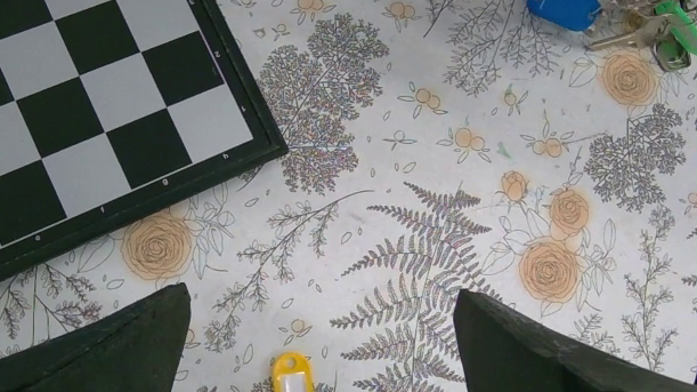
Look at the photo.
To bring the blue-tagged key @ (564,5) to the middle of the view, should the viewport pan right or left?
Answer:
right
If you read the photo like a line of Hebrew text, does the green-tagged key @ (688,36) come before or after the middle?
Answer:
before
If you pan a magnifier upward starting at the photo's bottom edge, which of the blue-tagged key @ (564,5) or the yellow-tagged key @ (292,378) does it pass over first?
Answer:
the yellow-tagged key
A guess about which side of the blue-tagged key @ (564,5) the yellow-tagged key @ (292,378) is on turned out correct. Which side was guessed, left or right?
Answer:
left
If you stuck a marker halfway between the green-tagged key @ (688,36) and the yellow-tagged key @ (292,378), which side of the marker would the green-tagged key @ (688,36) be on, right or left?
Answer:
right
